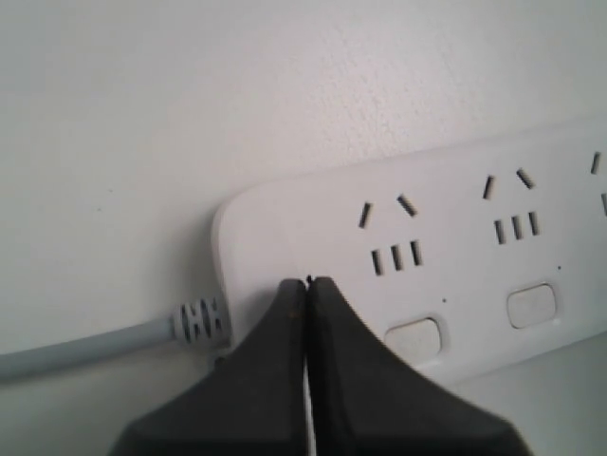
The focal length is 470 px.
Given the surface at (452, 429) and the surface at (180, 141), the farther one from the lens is the surface at (180, 141).
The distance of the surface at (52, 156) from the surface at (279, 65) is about 7.6 cm.
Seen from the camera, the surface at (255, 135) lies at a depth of 15.4 cm.
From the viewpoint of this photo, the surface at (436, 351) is 13.8 cm away.
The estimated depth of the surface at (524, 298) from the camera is 14.6 cm.
